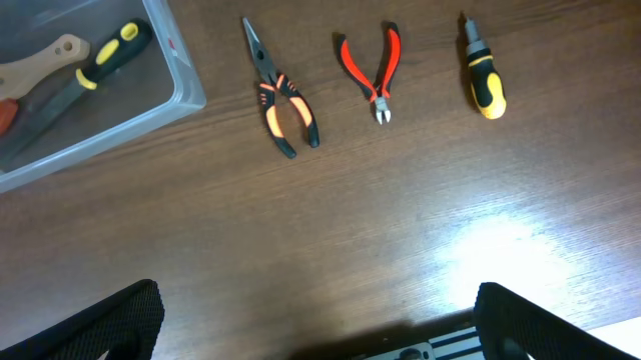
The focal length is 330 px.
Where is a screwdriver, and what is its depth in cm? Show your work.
Location: (488, 93)
Opposite edges: (472, 20), (494, 118)
Size in pixels = √((494 - 472)² + (118 - 20)²) = 100 px
Actual size ≈ 11.3 cm
Distance = focal length × actual size / size in pixels = 330 × 11.3 / 100 = 37.3 cm
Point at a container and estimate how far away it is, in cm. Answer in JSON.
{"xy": [150, 94], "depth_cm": 38.9}
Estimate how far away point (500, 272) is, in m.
0.401
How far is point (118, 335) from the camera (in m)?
0.076
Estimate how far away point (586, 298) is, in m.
0.401
